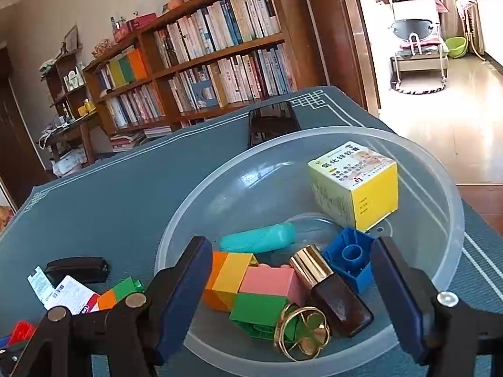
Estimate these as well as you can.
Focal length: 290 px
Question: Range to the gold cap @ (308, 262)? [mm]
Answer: Looks like 164 millimetres.

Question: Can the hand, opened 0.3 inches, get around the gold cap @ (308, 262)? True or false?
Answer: False

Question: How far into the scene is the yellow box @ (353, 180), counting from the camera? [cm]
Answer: 18.7 centimetres from the camera.

